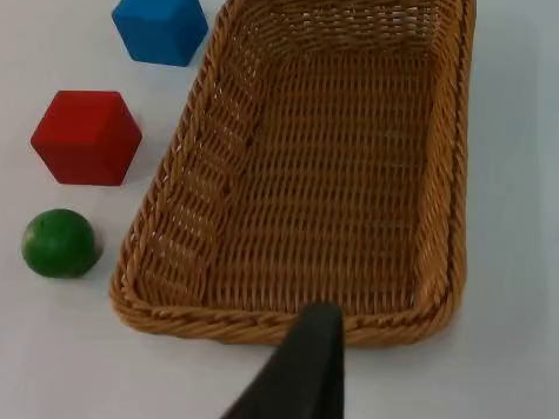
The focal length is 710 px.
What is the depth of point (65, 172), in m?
0.51
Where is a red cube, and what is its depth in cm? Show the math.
Position in the image: (87, 135)
Edges: (33, 135), (139, 140)
Apparent size = √((139 − 33)² + (140 − 135)²) = 106 px
Actual size ≈ 7.2 cm
Depth = focal length × actual size ÷ apparent size = 710 × 7.2 ÷ 106 = 48.2 cm
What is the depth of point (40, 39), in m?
0.63
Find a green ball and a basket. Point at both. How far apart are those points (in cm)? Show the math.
Green ball: at (59, 245), depth ≈ 44.4 cm
Basket: at (310, 183), depth ≈ 48.5 cm
Difference across the image ≈ 15.4 cm
Depth difference = 48.5 − 44.4 = 4.1 cm
Distance = √(difference across the image² + depth difference²) = √(15.4² + 4.1²) = 15.9 cm
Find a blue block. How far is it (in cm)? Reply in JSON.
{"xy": [158, 18], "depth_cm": 55.2}
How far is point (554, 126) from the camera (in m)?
0.51
